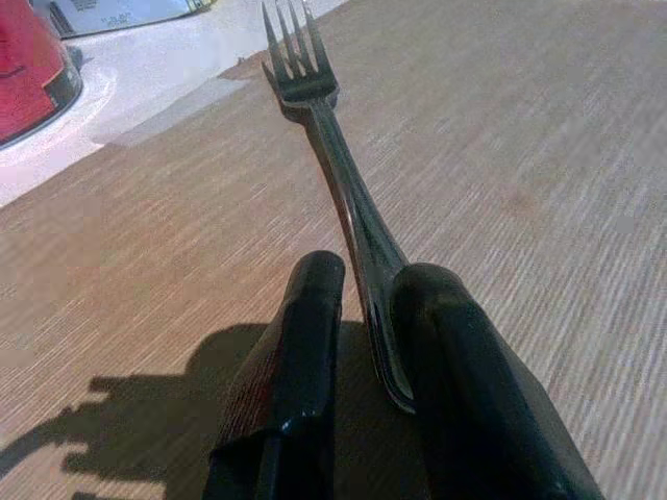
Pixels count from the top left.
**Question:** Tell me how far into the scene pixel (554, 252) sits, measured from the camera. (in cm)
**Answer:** 11.4

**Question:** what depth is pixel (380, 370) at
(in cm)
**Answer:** 10.2

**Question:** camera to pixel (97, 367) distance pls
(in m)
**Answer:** 0.112

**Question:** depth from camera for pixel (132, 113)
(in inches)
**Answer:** 8.4

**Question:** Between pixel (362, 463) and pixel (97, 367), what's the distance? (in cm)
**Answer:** 7.5

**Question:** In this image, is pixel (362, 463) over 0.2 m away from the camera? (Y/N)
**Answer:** N

